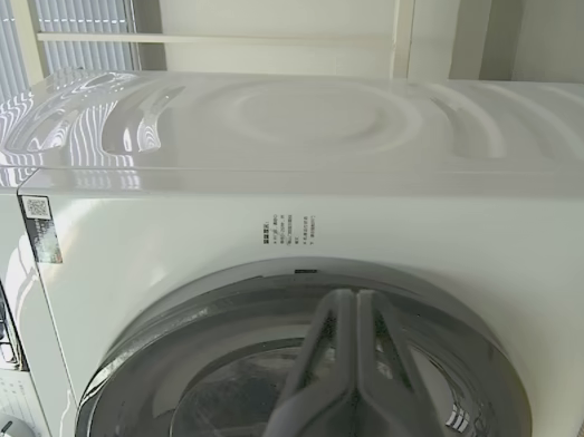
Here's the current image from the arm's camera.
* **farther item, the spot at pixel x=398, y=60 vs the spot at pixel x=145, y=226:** spot at pixel x=398, y=60
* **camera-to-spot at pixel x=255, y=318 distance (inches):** 18.1
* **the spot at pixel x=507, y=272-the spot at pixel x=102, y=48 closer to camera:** spot at pixel x=507, y=272
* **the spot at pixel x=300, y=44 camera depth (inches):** 44.4
